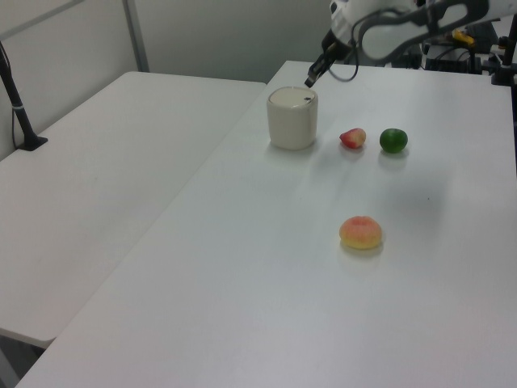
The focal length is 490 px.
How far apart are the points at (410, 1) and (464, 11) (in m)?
0.164
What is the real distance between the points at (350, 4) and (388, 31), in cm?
15.7
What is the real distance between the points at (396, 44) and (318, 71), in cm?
25.0
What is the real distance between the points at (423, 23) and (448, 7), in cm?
5.2
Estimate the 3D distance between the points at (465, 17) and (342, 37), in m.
0.294
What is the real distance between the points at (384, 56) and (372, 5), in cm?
13.2
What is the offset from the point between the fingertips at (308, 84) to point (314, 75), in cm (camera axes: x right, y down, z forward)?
0.8, -0.3, -8.4
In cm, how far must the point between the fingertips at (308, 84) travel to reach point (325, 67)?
9.0
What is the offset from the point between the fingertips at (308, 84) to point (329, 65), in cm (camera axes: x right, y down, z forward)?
4.4, -2.7, -8.7
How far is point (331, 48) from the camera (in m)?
1.178
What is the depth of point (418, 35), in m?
0.970
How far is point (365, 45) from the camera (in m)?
1.027
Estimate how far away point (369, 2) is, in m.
1.061
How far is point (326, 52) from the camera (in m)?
1.192
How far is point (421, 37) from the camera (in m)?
0.971
